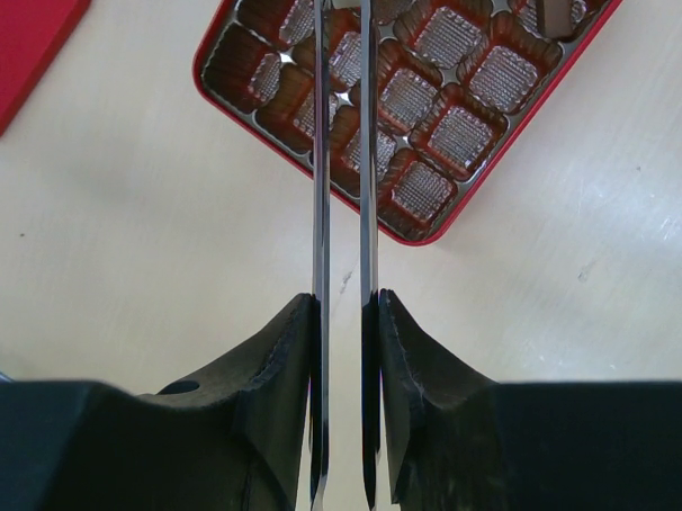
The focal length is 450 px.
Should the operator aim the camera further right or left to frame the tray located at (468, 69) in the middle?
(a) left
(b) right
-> b
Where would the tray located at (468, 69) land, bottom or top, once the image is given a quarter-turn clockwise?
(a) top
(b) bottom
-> b
